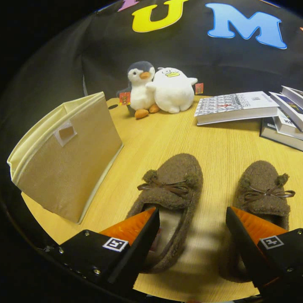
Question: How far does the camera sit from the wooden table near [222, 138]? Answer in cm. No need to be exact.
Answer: Roughly 31 cm.

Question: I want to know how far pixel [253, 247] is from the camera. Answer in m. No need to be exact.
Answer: Its depth is about 0.05 m.

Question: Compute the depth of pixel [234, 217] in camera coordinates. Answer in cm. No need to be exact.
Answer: Approximately 10 cm.

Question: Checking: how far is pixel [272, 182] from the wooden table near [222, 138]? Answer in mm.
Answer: approx 206 mm

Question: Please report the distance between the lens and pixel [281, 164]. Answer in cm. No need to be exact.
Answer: Roughly 21 cm from the viewpoint.

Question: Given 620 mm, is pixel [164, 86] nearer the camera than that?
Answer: yes

